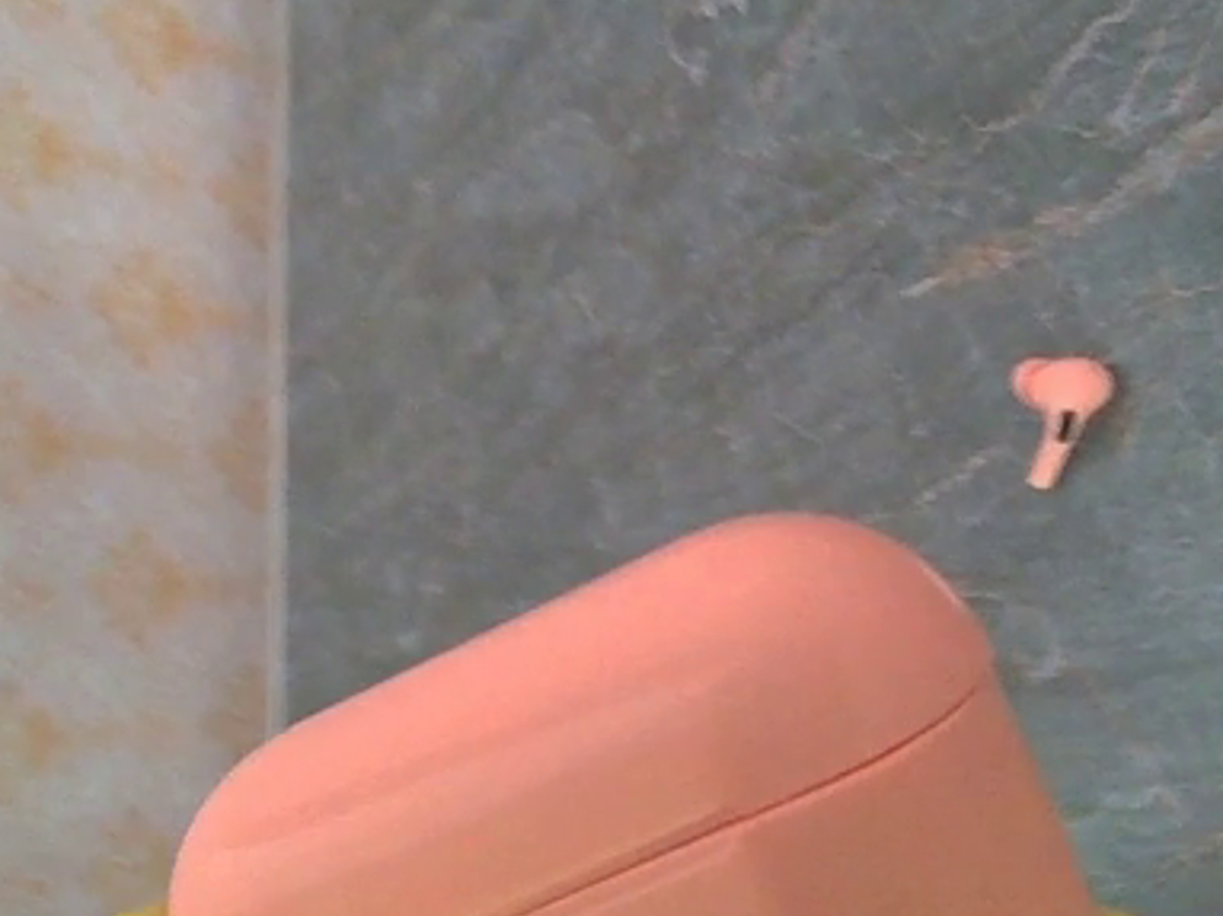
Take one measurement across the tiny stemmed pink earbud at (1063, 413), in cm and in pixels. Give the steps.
Actual size ≈ 2.5 cm
Opposite edges: (1063, 359), (1063, 467)
Size in the image = 467 - 359 = 108 px
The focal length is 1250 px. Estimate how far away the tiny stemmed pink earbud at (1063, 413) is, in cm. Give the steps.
Depth = focal length * actual size / size in the image = 1250 * 2.5 / 108 = 28.9 cm
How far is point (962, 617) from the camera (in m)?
0.080
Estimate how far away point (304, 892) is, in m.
0.077
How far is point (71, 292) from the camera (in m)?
0.613
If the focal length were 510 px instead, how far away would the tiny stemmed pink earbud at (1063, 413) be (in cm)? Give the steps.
Depth = focal length * actual size / size in the image = 510 * 2.5 / 108 = 11.8 cm
